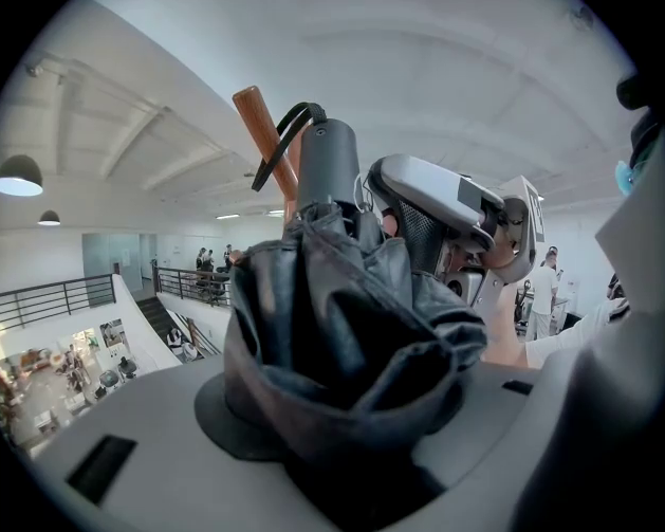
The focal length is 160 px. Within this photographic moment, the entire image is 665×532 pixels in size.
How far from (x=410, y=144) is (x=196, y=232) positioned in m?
7.371

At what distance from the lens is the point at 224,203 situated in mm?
4986

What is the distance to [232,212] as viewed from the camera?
5.135 m

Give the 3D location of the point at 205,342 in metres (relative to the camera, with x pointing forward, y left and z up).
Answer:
(3.959, 3.974, -2.403)

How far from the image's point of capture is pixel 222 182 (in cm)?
367.6

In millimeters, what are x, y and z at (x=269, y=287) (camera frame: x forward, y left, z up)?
(80, 33, -11)

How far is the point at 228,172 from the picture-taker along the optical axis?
130.00 inches

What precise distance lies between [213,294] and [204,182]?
323.7 centimetres

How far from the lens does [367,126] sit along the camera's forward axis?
6.802 feet

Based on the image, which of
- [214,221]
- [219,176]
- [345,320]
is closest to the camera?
[345,320]

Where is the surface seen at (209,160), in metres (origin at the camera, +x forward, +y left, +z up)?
(2.707, 2.795, 2.419)

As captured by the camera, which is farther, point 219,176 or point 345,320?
point 219,176

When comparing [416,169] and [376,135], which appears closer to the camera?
[416,169]

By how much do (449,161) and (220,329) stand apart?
6903 millimetres

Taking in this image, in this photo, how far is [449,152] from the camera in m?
2.233

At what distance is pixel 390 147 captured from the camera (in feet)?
8.245

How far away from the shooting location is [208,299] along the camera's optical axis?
3.825 meters

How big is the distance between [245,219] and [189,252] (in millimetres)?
2636

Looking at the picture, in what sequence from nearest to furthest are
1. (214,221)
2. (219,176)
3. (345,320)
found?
1. (345,320)
2. (219,176)
3. (214,221)

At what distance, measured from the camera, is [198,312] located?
378.2cm

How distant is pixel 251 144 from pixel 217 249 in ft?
19.754

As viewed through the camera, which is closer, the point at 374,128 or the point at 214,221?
the point at 374,128

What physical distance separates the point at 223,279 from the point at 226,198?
9.508 feet
